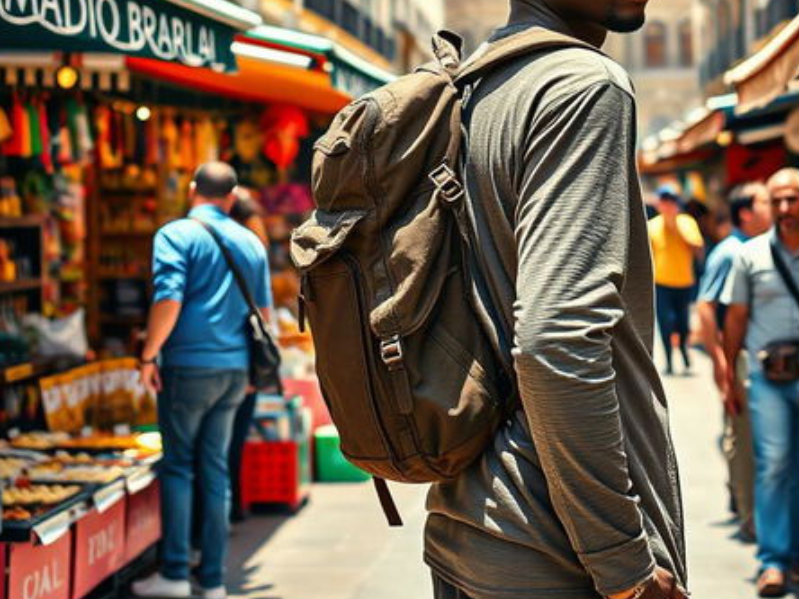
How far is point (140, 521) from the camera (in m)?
6.22
